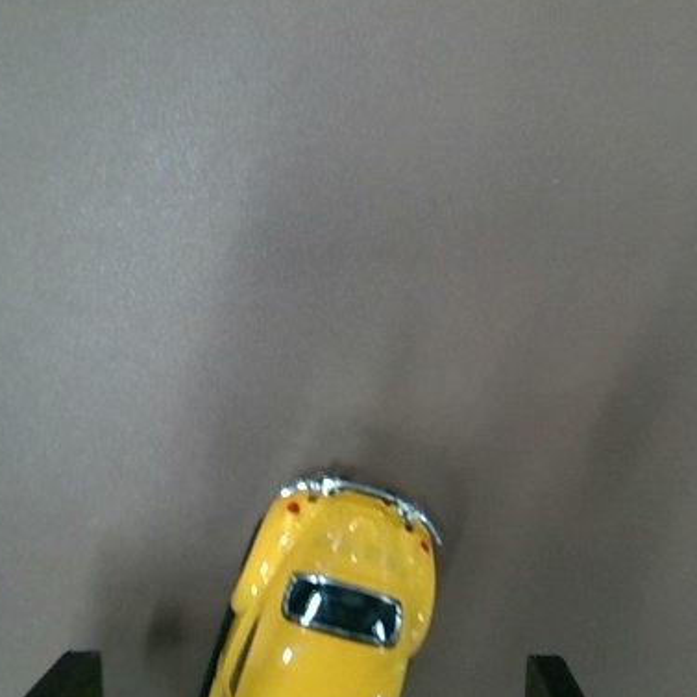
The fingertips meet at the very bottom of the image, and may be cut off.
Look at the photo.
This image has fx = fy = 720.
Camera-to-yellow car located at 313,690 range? About 13.3 cm.
